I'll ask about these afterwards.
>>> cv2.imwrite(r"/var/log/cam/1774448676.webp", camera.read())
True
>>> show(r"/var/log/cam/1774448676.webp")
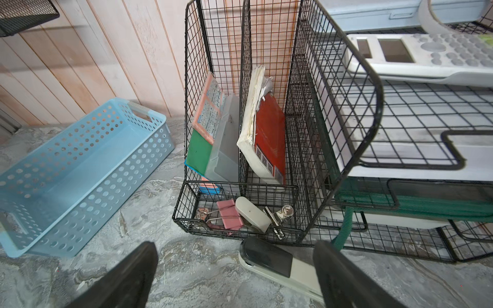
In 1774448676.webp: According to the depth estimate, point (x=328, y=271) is 9 centimetres from the camera.
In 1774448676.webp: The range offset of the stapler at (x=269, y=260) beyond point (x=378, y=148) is 9 centimetres.
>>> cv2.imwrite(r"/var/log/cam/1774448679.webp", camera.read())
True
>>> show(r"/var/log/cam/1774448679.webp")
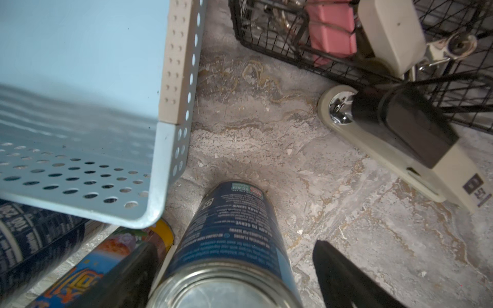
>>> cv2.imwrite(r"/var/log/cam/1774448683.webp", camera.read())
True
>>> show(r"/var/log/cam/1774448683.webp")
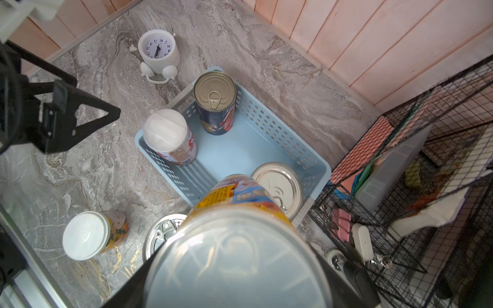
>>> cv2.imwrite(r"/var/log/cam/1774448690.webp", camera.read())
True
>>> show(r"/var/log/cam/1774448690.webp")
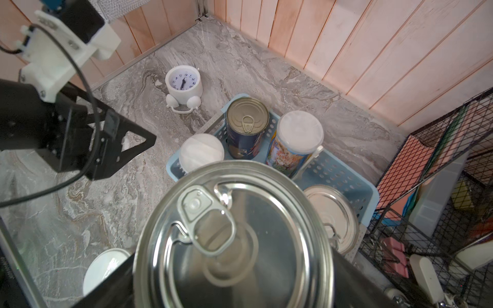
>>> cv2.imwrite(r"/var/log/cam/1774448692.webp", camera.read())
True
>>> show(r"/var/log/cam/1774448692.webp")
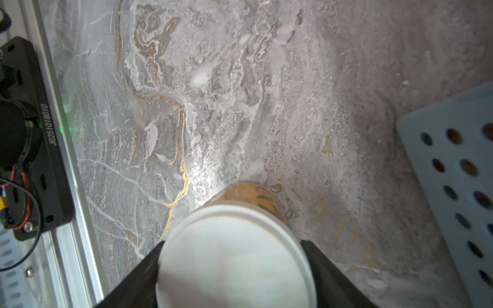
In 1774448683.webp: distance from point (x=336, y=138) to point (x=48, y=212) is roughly 63 centimetres
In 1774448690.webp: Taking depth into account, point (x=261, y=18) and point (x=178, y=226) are 65 centimetres apart.
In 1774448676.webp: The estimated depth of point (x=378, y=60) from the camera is 16 centimetres.
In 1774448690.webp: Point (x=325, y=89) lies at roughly 49 centimetres from the camera.
